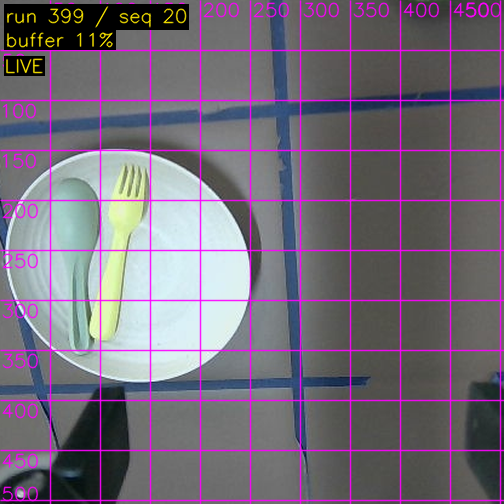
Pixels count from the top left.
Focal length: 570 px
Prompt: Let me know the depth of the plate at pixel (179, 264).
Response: That's 47.2 centimetres.

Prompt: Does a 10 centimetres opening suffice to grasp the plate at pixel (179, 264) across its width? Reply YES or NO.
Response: NO

